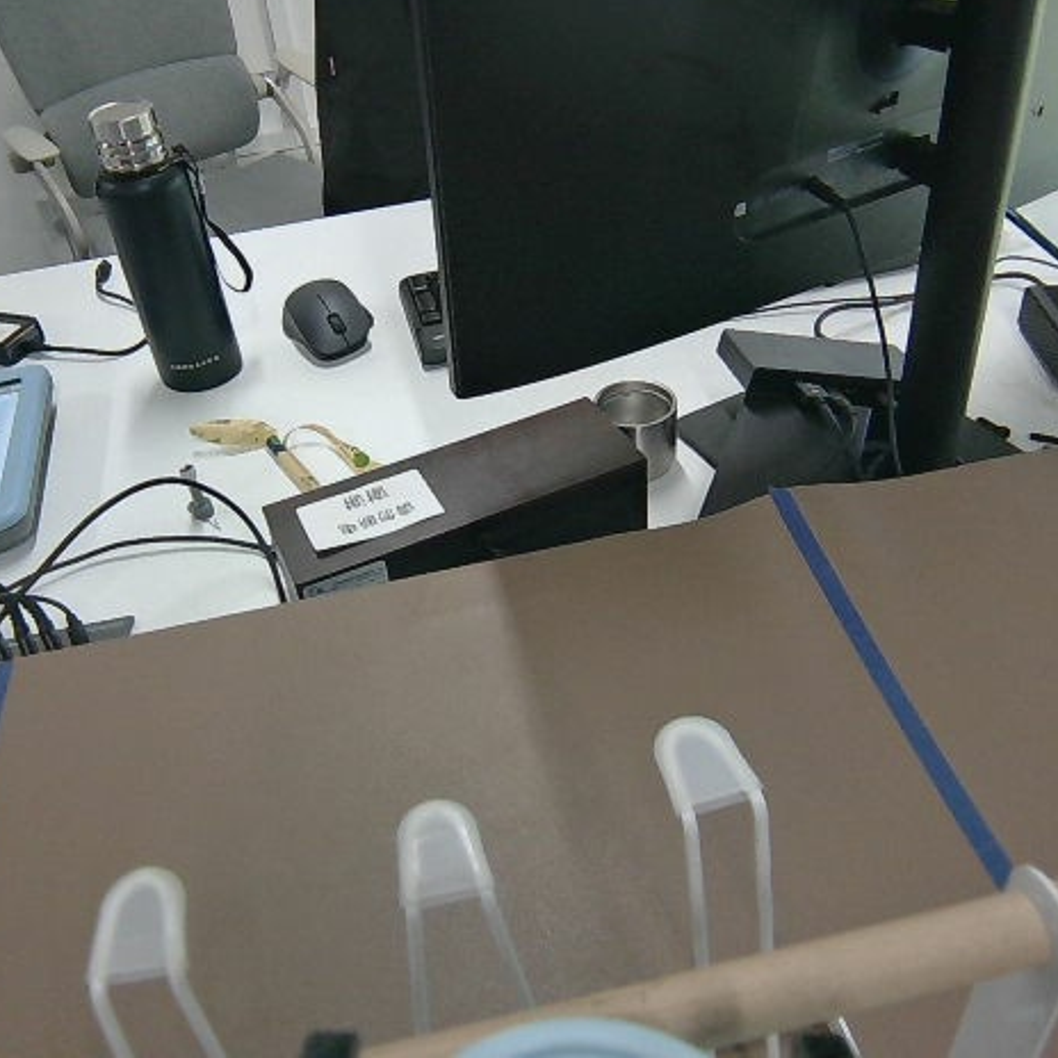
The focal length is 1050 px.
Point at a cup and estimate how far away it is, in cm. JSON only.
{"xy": [641, 409], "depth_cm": 72.9}
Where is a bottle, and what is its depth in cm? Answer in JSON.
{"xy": [144, 181], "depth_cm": 77.9}
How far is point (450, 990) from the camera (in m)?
0.37
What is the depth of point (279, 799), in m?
0.44
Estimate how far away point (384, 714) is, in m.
0.47
